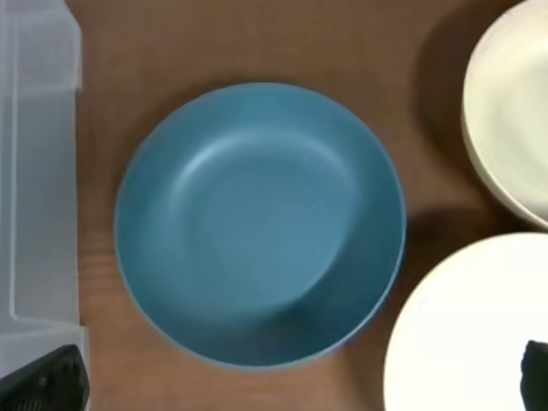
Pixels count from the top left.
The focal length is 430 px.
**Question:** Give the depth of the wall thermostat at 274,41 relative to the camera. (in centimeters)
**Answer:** Not in this picture

**Question:** The spot at 143,283 — depth? (in centimeters)
**Answer:** Approx. 31.1 cm

**Question:** What's the 3D distance the spot at 543,178 to the spot at 411,268? (in centimeters)
**Answer:** Approx. 13.5 cm

**Question:** Give the pixel coordinates of a white plate.
**Answer:** 466,343

